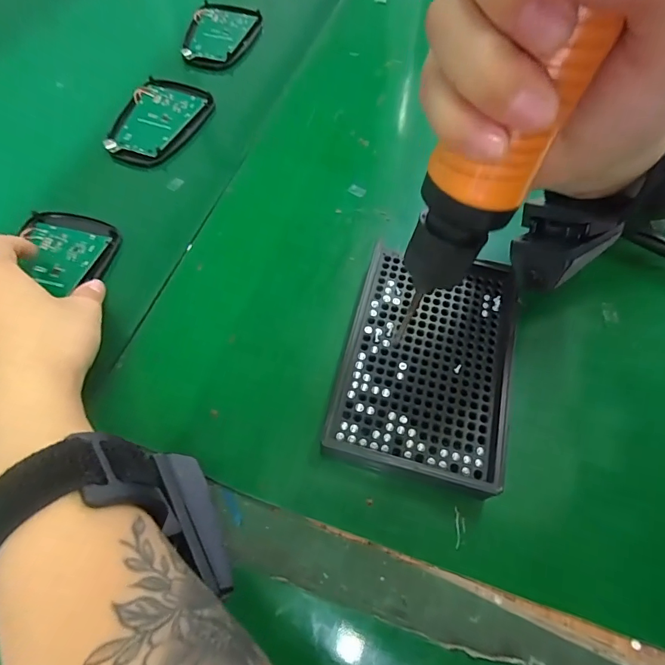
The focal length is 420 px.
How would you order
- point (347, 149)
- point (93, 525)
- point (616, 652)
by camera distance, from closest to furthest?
point (93, 525) → point (616, 652) → point (347, 149)

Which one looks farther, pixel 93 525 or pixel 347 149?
pixel 347 149

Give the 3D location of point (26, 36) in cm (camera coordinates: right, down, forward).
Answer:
(-53.9, -52.1, 73.5)

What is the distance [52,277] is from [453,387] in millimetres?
260

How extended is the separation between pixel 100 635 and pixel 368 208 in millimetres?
280

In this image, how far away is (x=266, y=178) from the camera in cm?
32.1

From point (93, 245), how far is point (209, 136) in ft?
0.46

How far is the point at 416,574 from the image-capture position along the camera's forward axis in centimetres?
20.3

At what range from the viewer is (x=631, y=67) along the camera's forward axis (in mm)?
105

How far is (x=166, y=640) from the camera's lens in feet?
0.34

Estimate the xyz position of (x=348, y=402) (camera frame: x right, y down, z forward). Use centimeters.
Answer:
(0.9, 3.8, 22.7)

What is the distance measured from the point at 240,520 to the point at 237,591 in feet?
0.10

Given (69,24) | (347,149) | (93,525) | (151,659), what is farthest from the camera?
(69,24)

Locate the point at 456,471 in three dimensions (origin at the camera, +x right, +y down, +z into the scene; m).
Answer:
(0.063, 0.071, 0.211)

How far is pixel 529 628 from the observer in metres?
0.19

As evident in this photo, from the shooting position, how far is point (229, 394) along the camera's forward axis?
0.24 m

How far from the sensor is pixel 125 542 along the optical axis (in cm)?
12.5

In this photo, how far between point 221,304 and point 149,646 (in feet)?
0.63

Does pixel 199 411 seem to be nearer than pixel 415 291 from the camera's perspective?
Yes

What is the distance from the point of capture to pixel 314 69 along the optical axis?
15.00 inches

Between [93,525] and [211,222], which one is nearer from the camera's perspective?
[93,525]

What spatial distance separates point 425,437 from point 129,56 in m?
0.99

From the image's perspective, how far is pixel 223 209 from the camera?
1.013 ft
